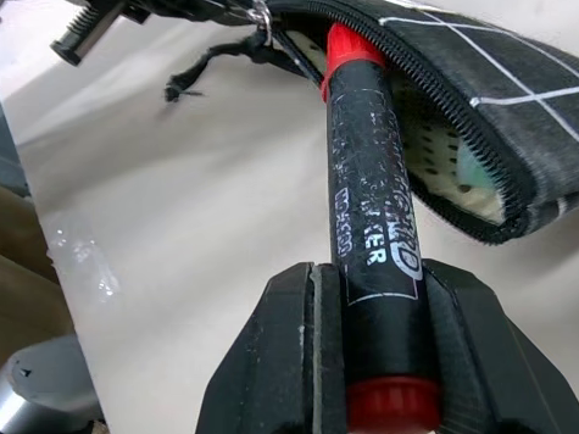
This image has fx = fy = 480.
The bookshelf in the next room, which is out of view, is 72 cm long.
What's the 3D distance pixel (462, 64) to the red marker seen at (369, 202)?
5.9 centimetres

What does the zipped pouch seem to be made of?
The pouch seems to be made of fabric.

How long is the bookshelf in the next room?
The bookshelf is 72 cm long.

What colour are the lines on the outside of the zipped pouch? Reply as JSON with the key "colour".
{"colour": "white"}

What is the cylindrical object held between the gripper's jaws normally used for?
Writing or drawing

